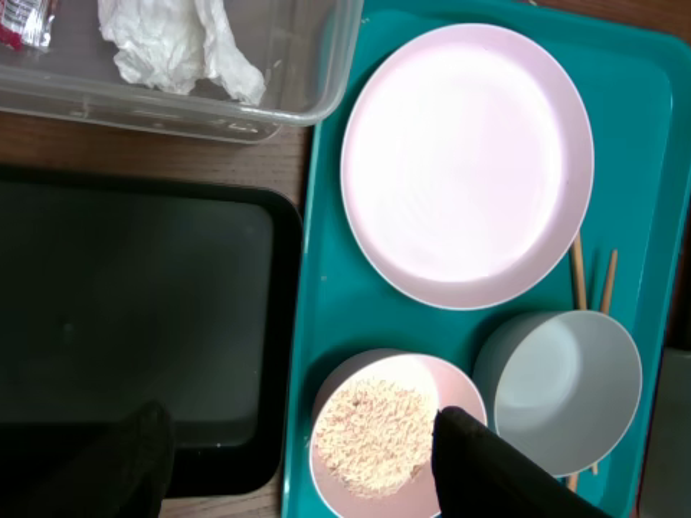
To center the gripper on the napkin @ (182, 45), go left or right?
Left
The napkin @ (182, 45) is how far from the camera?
9.7 inches
